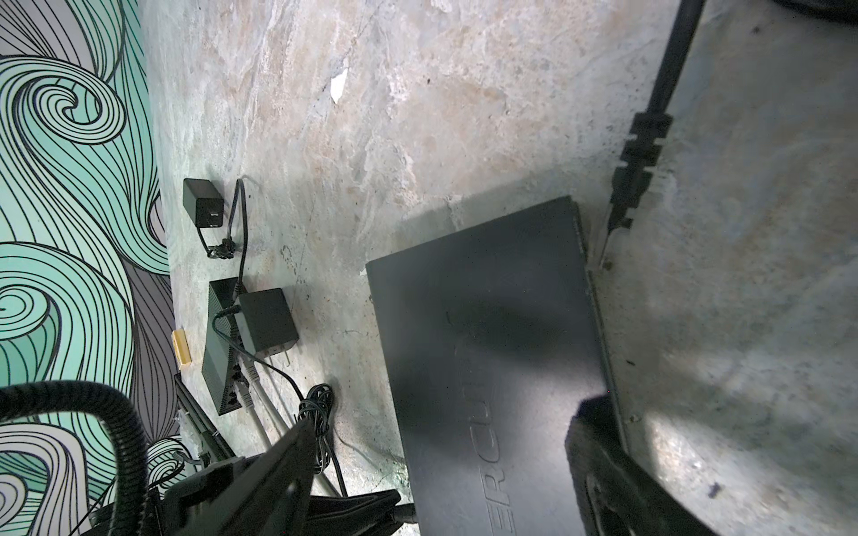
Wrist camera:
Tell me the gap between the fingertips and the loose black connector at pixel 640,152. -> 4.0 in.
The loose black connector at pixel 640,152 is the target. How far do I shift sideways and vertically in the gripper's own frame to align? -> Right: 2.4 in and up: 2.9 in.
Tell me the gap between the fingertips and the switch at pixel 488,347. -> 1.4 in.
